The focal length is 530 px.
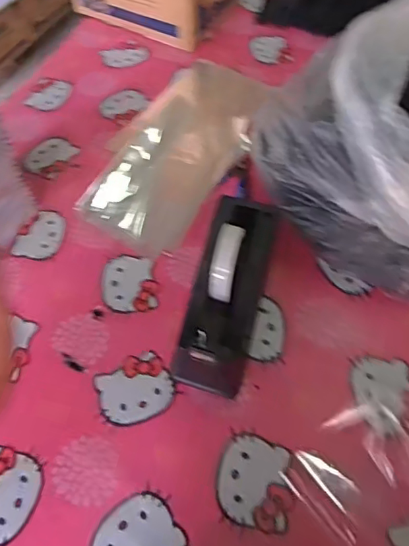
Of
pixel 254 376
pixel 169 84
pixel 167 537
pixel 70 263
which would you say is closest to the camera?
pixel 167 537

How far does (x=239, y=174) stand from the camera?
79.1cm

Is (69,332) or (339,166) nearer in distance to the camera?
(339,166)

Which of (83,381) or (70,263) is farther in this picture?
(70,263)

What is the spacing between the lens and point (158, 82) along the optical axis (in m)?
0.898

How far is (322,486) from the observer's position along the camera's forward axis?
0.592 m

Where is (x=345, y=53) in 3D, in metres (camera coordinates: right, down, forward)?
(0.173, -0.268, 0.616)

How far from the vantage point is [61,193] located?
77.9cm

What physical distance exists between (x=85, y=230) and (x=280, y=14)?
1.861ft

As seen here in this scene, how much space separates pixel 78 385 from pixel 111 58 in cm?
60.1

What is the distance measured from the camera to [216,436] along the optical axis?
61.6 centimetres

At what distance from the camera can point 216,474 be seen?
0.600 m

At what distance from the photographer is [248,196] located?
0.758 metres

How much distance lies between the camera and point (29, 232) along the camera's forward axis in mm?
748

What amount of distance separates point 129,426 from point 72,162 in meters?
0.400

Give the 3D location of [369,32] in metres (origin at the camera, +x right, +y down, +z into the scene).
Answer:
(0.209, -0.302, 0.632)

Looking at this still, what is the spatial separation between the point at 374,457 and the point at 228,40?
0.721 meters

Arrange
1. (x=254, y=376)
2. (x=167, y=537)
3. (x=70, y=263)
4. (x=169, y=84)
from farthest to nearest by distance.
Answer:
(x=169, y=84) > (x=70, y=263) > (x=254, y=376) > (x=167, y=537)

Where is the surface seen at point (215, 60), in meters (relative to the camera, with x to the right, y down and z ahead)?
(0.021, -0.390, 0.919)

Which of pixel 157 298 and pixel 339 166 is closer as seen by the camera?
pixel 339 166

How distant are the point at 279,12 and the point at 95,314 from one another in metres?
0.667

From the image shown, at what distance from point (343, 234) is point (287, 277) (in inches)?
3.78

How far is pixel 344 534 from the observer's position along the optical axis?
57.4 cm
